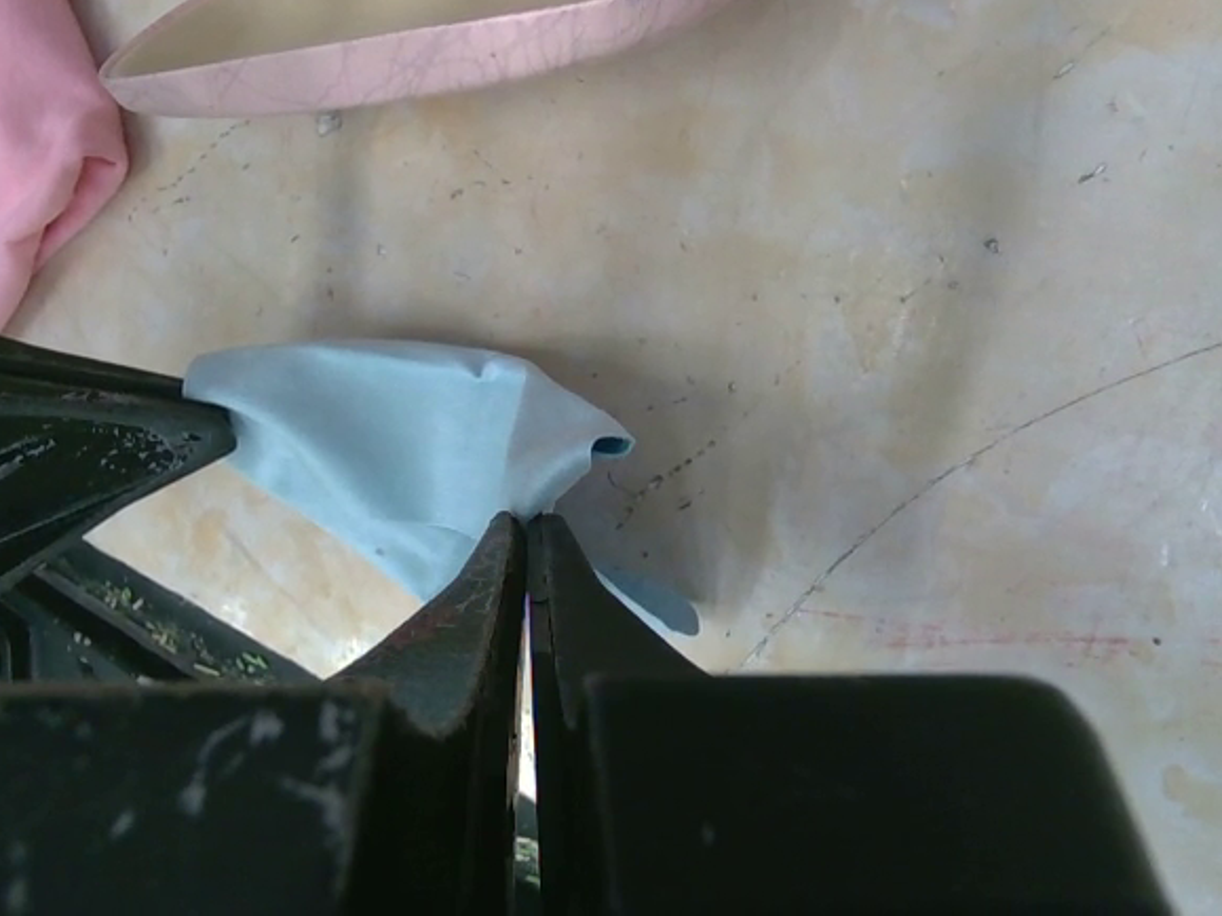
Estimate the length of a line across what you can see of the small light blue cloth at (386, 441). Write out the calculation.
Real size ≈ 5.6 cm
Opposite edges: (327, 528), (452, 347)
Apparent size = √((452 − 327)² + (528 − 347)²) = 220 px
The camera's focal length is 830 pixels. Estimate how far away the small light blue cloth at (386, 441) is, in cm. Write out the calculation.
Depth = focal length × real size / apparent size = 830 × 5.6 / 220 = 21.1 cm
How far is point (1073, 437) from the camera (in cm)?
14.0
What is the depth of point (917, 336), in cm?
15.1
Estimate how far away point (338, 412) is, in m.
0.197
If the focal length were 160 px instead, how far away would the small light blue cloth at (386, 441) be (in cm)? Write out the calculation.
Depth = focal length × real size / apparent size = 160 × 5.6 / 220 = 4.1 cm
